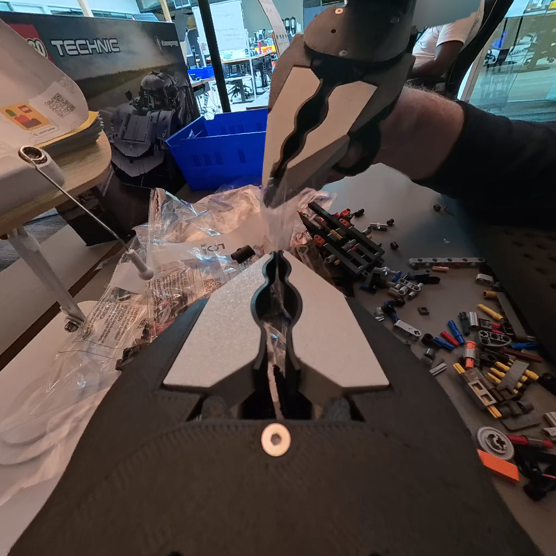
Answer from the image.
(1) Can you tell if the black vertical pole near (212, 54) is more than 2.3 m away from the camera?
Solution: no
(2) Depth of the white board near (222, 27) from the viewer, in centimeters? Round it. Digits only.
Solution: 416
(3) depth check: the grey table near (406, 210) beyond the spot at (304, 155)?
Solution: yes
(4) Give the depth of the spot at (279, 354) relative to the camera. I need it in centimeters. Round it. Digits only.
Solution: 21
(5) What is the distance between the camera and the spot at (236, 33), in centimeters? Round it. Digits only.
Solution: 422
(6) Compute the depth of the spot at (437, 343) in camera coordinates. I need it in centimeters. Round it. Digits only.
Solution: 21
